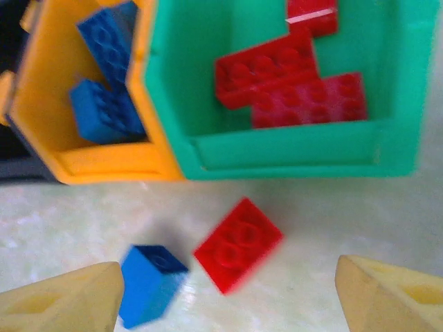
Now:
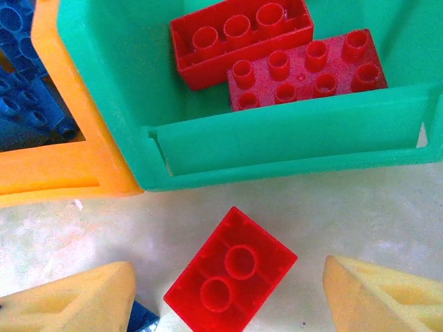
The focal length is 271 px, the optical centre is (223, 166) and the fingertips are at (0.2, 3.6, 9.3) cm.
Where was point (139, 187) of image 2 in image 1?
[183, 177]
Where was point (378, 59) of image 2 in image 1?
[362, 95]
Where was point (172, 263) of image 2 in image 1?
[202, 231]
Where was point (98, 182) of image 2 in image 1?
[158, 171]
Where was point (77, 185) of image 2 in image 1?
[144, 172]
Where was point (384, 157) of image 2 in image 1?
[353, 169]
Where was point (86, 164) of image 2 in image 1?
[151, 159]
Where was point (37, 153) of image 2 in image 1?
[120, 149]
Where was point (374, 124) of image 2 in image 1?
[345, 145]
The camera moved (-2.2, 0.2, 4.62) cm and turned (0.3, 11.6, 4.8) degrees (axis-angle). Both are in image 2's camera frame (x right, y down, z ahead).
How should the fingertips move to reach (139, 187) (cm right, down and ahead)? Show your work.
In image 1: (183, 177)
Lens distortion: small
Corrected for the turn = (183, 177) rotated by (-0.3, -11.6, -4.8) degrees = (126, 185)
Disparity in x = 126 - 139 = -13 px
Pixels from centre = 126 - 223 = -97 px
Depth = (focal length · move right - pixels from centre · move ahead) / disparity = (271 · (-2.2) - (-97) · 4.62) / (-13) = (-596.2 - (-448.14)) / (-13) = -148.06 / (-13) = 11.4 cm
Right of the camera = (x - centre x) · depth / focal length = (139 - 223) · 11.4 / 271 = -3.5 cm
Down from the camera = (y - centre y) · depth / focal length = (187 - 166) · 11.4 / 271 = 0.9 cm
Offset = (right, down, depth) - fingertips = (-3.5, 0.9, 11.4) - (0.2, 3.6, 9.3) = (-3.7, -2.7, 2.1) cm
Between the fingers? no
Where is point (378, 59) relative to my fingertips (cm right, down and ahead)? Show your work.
In image 1: (362, 95)
Lens distortion: small
Corrected for the turn = (362, 95) rotated by (-0.3, -11.6, -4.8) degrees = (293, 93)
Disparity in x = 293 - 378 = -85 px
Pixels from centre = 293 - 223 = 70 px
Depth = (focal length · move right - pixels from centre · move ahead) / disparity = (271 · (-2.2) - 70 · 4.62) / (-85) = (-596.2 - 323.4) / (-85) = -919.6 / (-85) = 10.8 cm
Right of the camera ≈ 6.3 cm
Down from the camera ≈ -4.4 cm
Offset = (right, down, depth) - fingertips = (6.3, -4.4, 10.8) - (0.2, 3.6, 9.3) = (6.1, -8.0, 1.5) cm
Between the fingers? no
